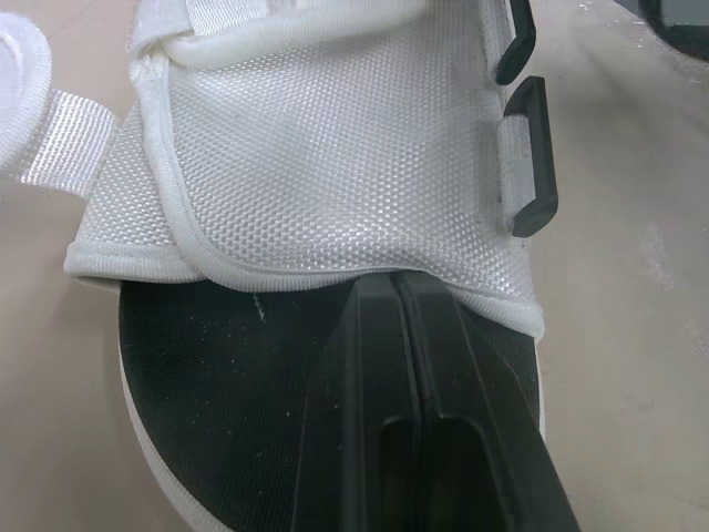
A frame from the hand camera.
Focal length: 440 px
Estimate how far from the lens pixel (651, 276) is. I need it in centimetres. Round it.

Around 13 cm.

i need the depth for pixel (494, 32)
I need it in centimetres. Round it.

Around 11 cm.

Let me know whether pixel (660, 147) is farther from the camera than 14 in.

No.

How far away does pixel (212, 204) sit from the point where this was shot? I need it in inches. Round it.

Around 4 in.

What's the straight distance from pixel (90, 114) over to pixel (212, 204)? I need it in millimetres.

Around 42 mm.

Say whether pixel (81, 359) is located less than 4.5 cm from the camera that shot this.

No.

